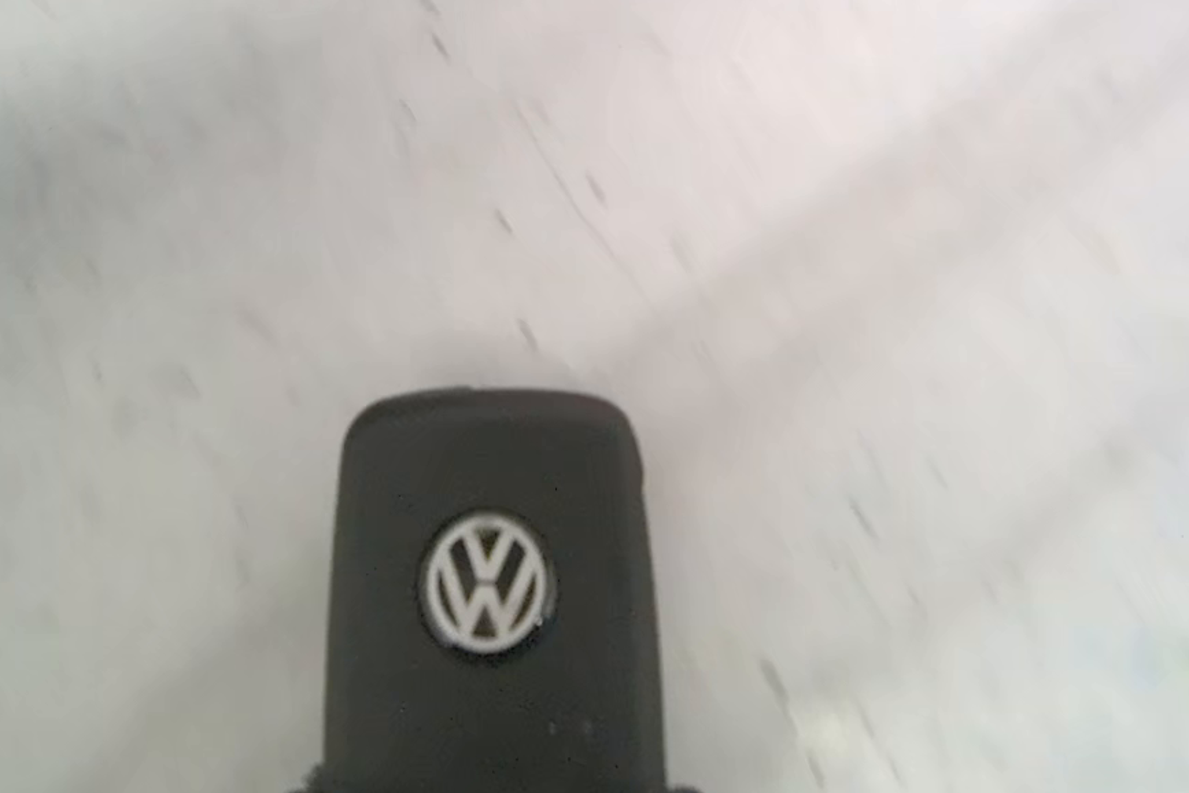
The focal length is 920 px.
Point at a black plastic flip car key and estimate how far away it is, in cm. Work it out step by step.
Pixel: (495, 688)
Edge pixels: (323, 749), (663, 756)
Apparent size = sqrt((663 - 323)^2 + (756 - 749)^2) = 340 px
Physical size ≈ 3.1 cm
Distance = focal length * physical size / apparent size = 920 * 3.1 / 340 = 8.4 cm
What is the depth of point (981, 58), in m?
0.11
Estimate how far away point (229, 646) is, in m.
0.10
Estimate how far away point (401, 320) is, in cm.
10.6
